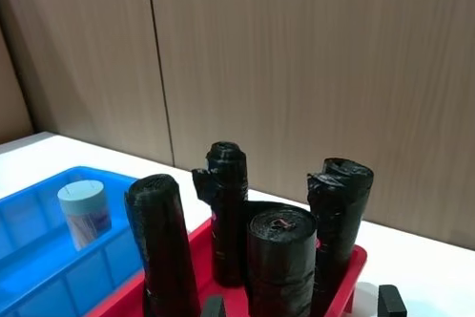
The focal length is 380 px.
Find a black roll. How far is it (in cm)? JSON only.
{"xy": [154, 206], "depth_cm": 27.8}
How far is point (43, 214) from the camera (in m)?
0.484
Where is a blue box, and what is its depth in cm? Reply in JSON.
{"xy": [45, 284], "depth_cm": 32.4}
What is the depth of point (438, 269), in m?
0.460
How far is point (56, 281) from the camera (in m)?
0.335
